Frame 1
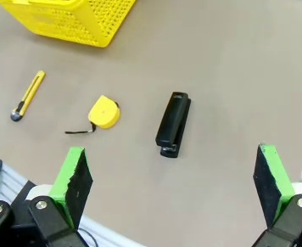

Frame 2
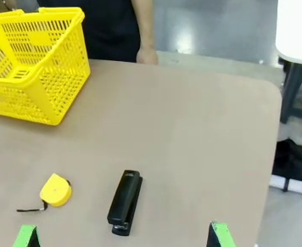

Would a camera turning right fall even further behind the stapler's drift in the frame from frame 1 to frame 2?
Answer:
Yes.
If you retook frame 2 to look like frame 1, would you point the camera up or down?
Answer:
Down.
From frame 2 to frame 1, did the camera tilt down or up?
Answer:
Down.
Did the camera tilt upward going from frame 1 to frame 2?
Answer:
Yes.
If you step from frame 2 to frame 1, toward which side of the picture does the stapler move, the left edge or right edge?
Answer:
Right edge.
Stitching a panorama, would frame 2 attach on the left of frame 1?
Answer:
No.
